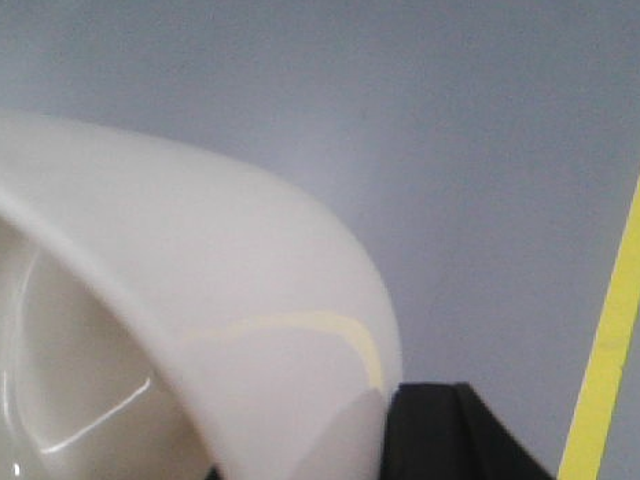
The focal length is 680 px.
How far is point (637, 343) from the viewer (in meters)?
1.15

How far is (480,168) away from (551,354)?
0.39 metres

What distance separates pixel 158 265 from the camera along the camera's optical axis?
8.4 centimetres

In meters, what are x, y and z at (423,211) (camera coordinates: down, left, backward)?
(-0.052, -0.194, -1.269)

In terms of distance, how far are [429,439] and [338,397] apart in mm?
15

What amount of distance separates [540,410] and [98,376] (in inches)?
41.15

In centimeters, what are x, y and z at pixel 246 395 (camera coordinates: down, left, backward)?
(1.9, 0.9, -8.2)

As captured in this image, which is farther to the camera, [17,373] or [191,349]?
[17,373]

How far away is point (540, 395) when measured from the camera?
3.644 feet

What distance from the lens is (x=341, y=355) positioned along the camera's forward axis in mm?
104

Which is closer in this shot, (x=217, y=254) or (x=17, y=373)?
(x=217, y=254)

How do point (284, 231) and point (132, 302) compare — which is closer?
point (132, 302)

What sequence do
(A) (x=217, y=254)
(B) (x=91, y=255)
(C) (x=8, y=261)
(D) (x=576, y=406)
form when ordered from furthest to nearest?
(D) (x=576, y=406)
(C) (x=8, y=261)
(A) (x=217, y=254)
(B) (x=91, y=255)

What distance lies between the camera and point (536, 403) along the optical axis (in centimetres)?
110.4

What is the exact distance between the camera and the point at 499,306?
1175 mm

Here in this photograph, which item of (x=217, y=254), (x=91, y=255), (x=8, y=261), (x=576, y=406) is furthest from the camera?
(x=576, y=406)

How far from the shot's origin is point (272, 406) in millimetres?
85

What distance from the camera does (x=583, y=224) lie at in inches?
49.88

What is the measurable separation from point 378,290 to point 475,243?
1.14m

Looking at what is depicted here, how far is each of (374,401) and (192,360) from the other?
1.60 inches

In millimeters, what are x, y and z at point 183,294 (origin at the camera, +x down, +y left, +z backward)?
(7, 16, -84)

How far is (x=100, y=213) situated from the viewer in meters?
0.08
